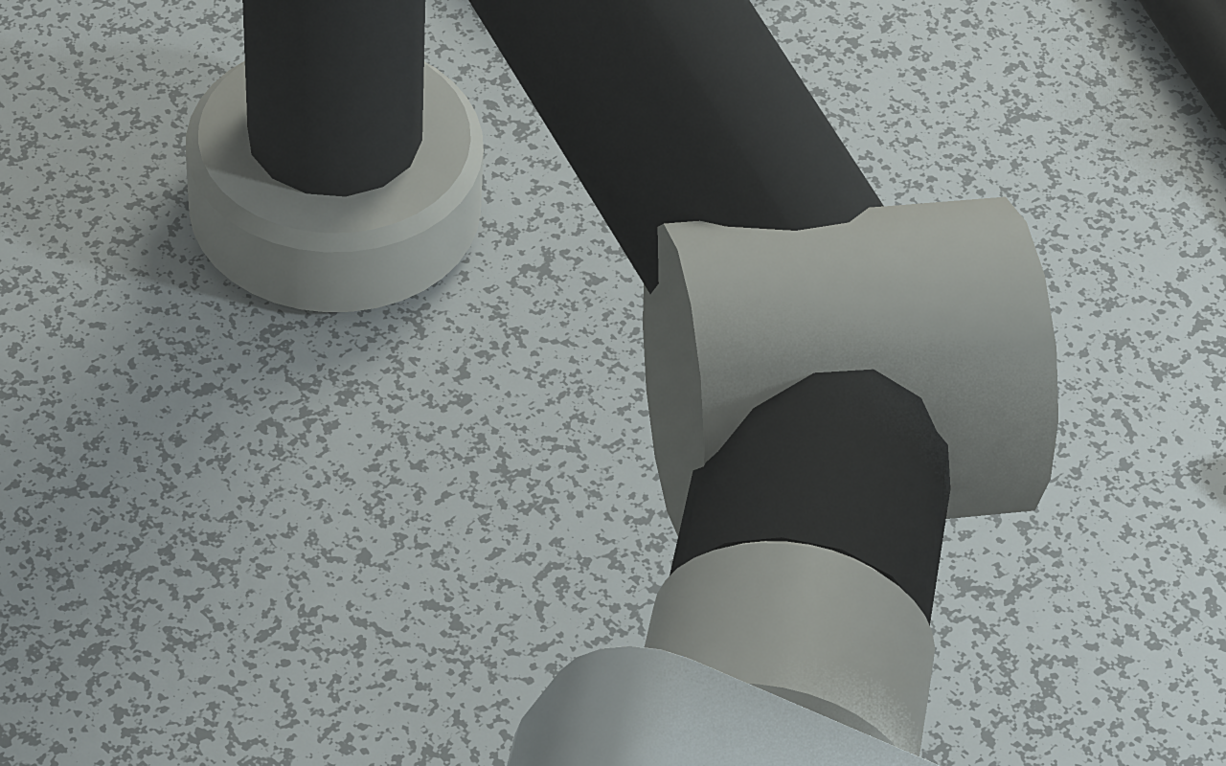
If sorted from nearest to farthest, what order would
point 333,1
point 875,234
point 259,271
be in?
point 875,234 → point 333,1 → point 259,271

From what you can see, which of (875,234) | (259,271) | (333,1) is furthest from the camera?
(259,271)

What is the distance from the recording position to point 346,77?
0.904 m

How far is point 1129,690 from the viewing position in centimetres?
88.6

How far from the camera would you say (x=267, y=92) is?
919 mm

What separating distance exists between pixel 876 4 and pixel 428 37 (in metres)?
0.153

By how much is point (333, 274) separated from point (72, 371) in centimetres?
8.3

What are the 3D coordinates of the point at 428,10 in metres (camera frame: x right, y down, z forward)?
(-0.061, -0.124, 1.047)

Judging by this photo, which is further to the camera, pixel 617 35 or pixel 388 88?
pixel 388 88

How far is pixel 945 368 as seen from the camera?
646 mm

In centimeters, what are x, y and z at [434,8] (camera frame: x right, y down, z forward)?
(-6.0, -12.5, 104.8)

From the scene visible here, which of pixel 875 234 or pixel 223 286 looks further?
pixel 223 286

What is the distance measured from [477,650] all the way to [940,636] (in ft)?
0.432

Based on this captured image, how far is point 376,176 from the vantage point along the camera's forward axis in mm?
941

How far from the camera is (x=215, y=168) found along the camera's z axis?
3.104 ft

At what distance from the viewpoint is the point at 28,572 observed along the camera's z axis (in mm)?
889

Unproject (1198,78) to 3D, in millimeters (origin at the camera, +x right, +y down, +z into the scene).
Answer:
(192, -100, 1029)

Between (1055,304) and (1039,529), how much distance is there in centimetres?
9.0

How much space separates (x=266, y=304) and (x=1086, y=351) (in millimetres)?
252

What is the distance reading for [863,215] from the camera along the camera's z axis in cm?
66.7

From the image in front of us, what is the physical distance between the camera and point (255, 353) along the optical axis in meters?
0.946

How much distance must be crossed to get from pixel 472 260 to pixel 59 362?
0.430 feet
